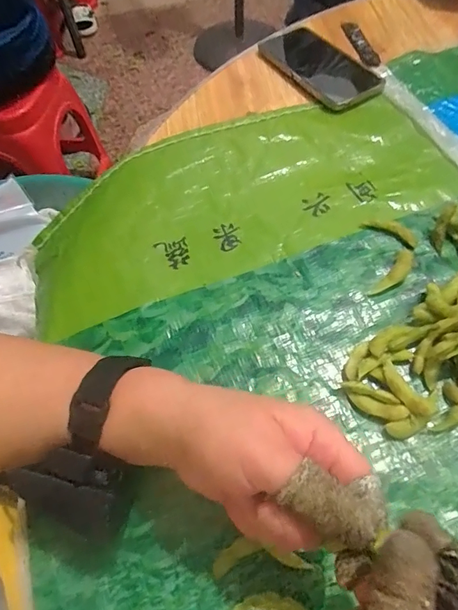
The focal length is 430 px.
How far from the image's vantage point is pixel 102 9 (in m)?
2.188

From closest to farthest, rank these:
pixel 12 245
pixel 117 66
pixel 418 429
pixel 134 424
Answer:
pixel 134 424 → pixel 418 429 → pixel 12 245 → pixel 117 66

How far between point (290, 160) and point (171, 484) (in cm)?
33.2

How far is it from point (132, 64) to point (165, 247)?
1821 millimetres

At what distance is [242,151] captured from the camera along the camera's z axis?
45.4cm

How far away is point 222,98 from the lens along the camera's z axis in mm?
514

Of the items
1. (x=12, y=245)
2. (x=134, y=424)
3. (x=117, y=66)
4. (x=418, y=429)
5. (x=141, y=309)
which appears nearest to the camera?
(x=134, y=424)

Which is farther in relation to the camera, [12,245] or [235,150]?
[12,245]

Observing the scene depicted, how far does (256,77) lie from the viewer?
0.519m

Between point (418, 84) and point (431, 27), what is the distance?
14.6 centimetres

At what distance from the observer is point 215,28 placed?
2011 millimetres

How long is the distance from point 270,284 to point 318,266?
0.150 feet

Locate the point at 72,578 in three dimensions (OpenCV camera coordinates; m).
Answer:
(-0.097, 0.171, 0.270)

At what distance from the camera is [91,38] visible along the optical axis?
208.2 cm

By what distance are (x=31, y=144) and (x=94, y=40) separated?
1.358 meters

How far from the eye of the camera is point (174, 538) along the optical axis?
27.8 cm

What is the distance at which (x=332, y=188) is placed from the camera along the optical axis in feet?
1.398

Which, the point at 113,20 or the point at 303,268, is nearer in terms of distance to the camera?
the point at 303,268

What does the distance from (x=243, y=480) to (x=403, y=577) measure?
0.076 metres

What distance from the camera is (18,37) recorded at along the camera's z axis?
946mm

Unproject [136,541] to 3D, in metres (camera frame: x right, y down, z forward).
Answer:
(-0.060, 0.152, 0.279)

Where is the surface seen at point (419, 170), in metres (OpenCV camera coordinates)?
(0.190, -0.134, 0.432)

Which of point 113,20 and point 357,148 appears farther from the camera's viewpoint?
point 113,20
